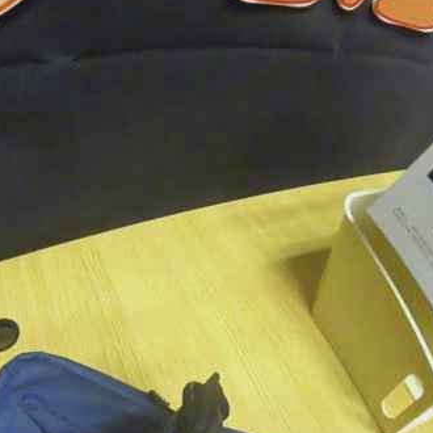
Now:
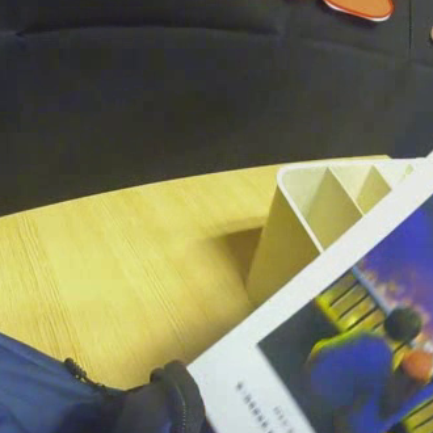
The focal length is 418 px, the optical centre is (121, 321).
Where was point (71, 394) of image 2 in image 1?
[151, 422]
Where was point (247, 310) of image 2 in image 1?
[313, 337]
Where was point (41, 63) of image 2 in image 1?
[99, 90]
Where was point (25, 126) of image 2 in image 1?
[87, 153]
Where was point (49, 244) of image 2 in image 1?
[115, 270]
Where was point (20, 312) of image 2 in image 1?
[89, 341]
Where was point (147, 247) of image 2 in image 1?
[213, 272]
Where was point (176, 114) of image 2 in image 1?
[236, 136]
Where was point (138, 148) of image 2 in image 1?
[199, 171]
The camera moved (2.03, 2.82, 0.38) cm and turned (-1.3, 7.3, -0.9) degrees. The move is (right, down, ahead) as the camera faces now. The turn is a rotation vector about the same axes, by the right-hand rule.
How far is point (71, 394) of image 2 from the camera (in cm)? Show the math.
In image 1: (151, 422)
Lens distortion: too large to triangulate
Depth by eye ≈ 38.5 cm
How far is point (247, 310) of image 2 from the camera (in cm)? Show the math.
In image 1: (313, 337)
Lens distortion: too large to triangulate
Depth by eye ≈ 53.4 cm
